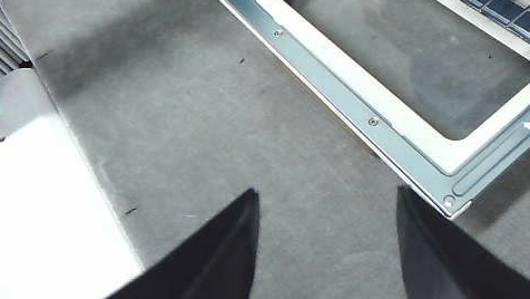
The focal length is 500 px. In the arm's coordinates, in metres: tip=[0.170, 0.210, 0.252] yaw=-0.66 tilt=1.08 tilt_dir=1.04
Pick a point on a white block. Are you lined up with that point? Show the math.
White block: pixel (38, 231)
Where the gripper would land if lowered vertically: below the picture
Gap right in the picture ~ -0.275 m
Gap up in the picture ~ 0.105 m
Picture right, in the arm's axes = (cos(yaw), sin(yaw)) = (cos(-0.66), sin(-0.66)) = (0.790, -0.613)
Picture up, in the arm's axes = (-sin(yaw), cos(yaw)) = (0.613, 0.790)
Move = gap right * picture right + gap up * picture up = -0.275 * (0.790, -0.613) + 0.105 * (0.613, 0.790) = (-0.153, 0.252) m
New position = tip + move = (0.170, 0.210) + (-0.153, 0.252) = (0.017, 0.462) m
Distance to move = sqrt((-0.153)**2 + 0.252**2) = 0.295 m
Lined up (within 0.02 m)? 0.295 >= 0.02, so no
